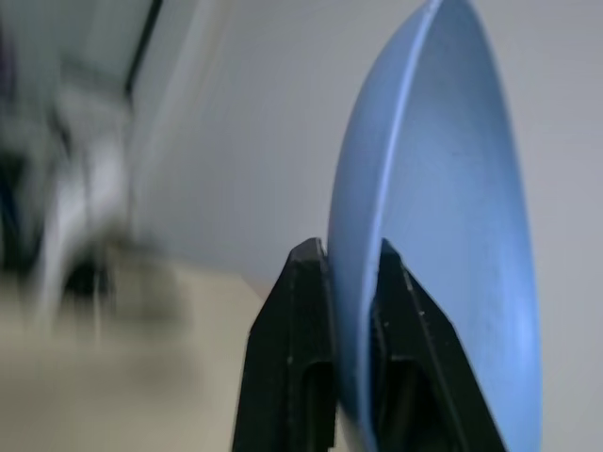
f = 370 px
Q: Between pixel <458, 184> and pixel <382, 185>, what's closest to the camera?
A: Pixel <382, 185>.
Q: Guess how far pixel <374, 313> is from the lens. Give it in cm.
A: Roughly 6.4 cm.
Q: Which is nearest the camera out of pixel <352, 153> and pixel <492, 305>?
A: Pixel <352, 153>.
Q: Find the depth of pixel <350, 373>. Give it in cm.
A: Roughly 6.4 cm.
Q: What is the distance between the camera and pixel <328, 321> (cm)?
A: Roughly 6.1 cm.
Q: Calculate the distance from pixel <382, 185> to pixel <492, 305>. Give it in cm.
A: Roughly 15.6 cm.
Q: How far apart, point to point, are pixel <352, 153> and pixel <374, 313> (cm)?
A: Roughly 3.0 cm.
